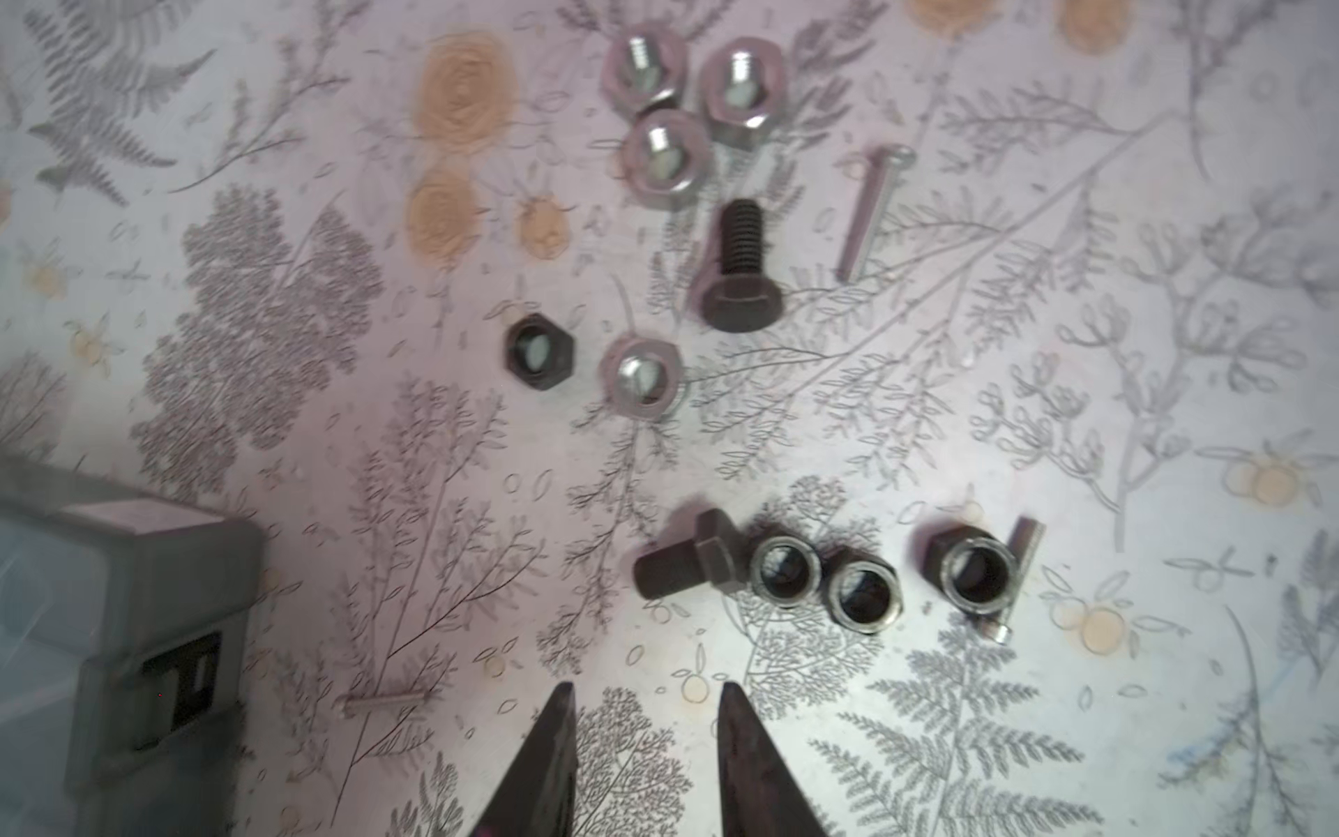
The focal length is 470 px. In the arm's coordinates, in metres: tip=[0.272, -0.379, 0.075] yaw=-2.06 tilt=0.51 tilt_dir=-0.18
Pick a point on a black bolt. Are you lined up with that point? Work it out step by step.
Black bolt: pixel (689, 566)
Spot straight below the gripper: (686, 598)
Error right in the picture ≈ 0.002 m
Error up in the picture ≈ 0.013 m
Picture right, in the arm's axes = (cos(yaw), sin(yaw)) = (cos(-2.06), sin(-2.06)) = (-0.470, -0.883)
Picture up, in the arm's axes = (-sin(yaw), cos(yaw)) = (0.883, -0.470)
Move = error right * picture right + error up * picture up = 0.002 * (-0.470, -0.883) + 0.013 * (0.883, -0.470) = (0.011, -0.008) m
New position = tip + move = (0.272, -0.379) + (0.011, -0.008) = (0.283, -0.387) m
Distance to move = sqrt(0.011^2 + (-0.008)^2) = 0.014 m
Lined up (within 0.02 m)? 0.014 < 0.02, so yes
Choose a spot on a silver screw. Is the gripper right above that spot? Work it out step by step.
Silver screw: pixel (869, 213)
Spot straight below the gripper: (686, 598)
Error right in the picture ≈ 0.058 m
Error up in the picture ≈ 0.112 m
Picture right, in the arm's axes = (cos(yaw), sin(yaw)) = (cos(-2.06), sin(-2.06)) = (-0.470, -0.883)
Picture up, in the arm's axes = (-sin(yaw), cos(yaw)) = (0.883, -0.470)
Move = error right * picture right + error up * picture up = 0.058 * (-0.470, -0.883) + 0.112 * (0.883, -0.470) = (0.072, -0.104) m
New position = tip + move = (0.272, -0.379) + (0.072, -0.104) = (0.344, -0.483) m
Distance to move = sqrt(0.072^2 + (-0.104)^2) = 0.126 m
Lined up (within 0.02 m)? 0.126 >= 0.02, so no
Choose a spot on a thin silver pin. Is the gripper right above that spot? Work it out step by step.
Thin silver pin: pixel (381, 702)
Spot straight below the gripper: (686, 598)
Error right in the picture ≈ -0.112 m
Error up in the picture ≈ -0.040 m
Picture right, in the arm's axes = (cos(yaw), sin(yaw)) = (cos(-2.06), sin(-2.06)) = (-0.470, -0.883)
Picture up, in the arm's axes = (-sin(yaw), cos(yaw)) = (0.883, -0.470)
Move = error right * picture right + error up * picture up = -0.112 * (-0.470, -0.883) + (-0.040) * (0.883, -0.470) = (0.017, 0.118) m
New position = tip + move = (0.272, -0.379) + (0.017, 0.118) = (0.289, -0.261) m
Distance to move = sqrt(0.017^2 + 0.118^2) = 0.119 m
Lined up (within 0.02 m)? 0.119 >= 0.02, so no
